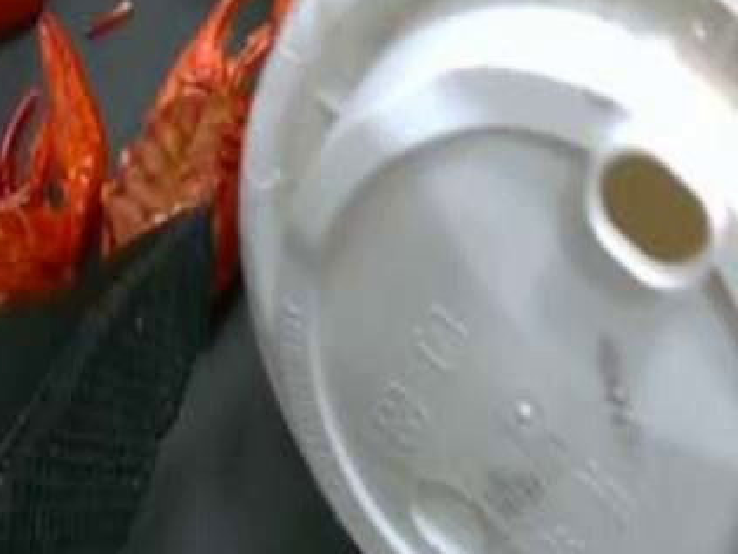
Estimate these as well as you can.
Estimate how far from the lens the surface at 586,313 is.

86 millimetres

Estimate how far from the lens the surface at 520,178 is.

82 millimetres

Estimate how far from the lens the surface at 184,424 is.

171 millimetres

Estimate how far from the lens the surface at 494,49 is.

80 millimetres

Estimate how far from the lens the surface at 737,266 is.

80 millimetres

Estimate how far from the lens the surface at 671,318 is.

83 millimetres

